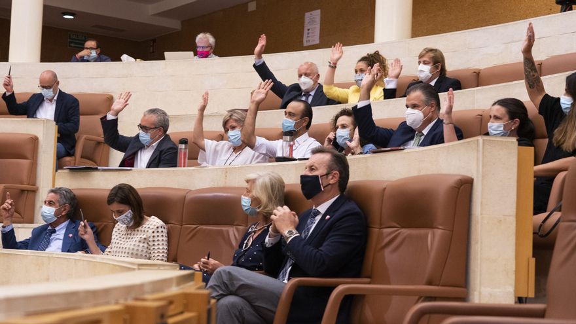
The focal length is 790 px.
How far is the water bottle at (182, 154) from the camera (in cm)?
494.5
